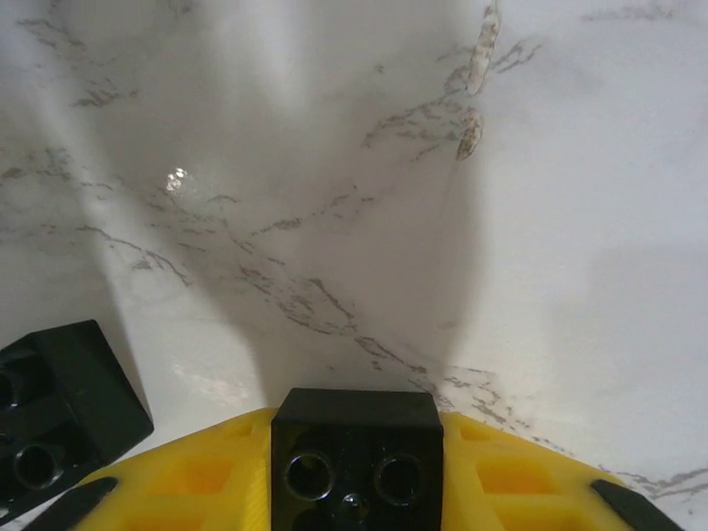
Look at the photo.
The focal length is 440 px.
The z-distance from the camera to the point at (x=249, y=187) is 101 mm.
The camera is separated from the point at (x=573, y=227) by 96 mm.
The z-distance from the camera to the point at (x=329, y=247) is 100 mm.
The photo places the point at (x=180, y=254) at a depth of 103 mm.
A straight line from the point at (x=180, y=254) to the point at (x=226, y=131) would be 31 mm long.
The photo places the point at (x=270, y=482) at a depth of 79 mm.
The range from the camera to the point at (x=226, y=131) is 101 mm.
